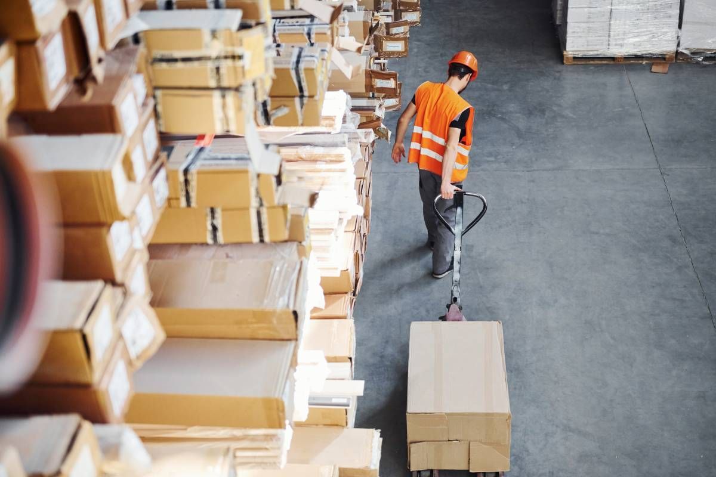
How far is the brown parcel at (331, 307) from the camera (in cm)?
512.1
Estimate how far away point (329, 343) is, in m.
4.680
